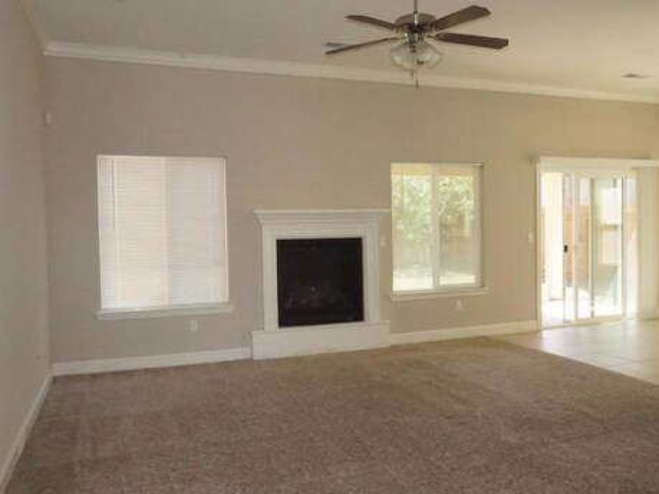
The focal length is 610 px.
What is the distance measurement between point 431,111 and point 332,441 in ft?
14.9

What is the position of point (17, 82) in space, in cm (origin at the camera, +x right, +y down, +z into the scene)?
(-213, -113, 431)

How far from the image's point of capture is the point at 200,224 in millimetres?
6382

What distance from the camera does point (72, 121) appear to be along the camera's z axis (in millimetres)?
5889

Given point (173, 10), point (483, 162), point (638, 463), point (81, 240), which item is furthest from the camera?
point (483, 162)

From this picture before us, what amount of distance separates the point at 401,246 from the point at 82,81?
149 inches

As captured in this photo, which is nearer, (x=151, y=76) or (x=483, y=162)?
(x=151, y=76)

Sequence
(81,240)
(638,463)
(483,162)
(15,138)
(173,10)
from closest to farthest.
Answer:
(638,463)
(15,138)
(173,10)
(81,240)
(483,162)

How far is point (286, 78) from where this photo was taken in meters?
6.62

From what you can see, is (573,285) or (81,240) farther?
(573,285)

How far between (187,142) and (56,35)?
4.79ft

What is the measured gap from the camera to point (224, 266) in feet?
21.2

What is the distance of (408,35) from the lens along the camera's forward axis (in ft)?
12.1

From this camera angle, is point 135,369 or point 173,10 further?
point 135,369

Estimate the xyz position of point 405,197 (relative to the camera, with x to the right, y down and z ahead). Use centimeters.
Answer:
(92, -59, 723)

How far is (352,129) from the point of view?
22.6ft

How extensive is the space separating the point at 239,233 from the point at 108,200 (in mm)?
1300

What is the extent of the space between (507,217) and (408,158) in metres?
1.58

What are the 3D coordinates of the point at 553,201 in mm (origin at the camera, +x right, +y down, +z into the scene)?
(3475, -702, 9221)

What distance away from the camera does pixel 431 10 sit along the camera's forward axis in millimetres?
5025

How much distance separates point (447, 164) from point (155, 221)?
347 cm

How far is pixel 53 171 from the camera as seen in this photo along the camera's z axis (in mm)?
5831

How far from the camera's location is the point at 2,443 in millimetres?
3382
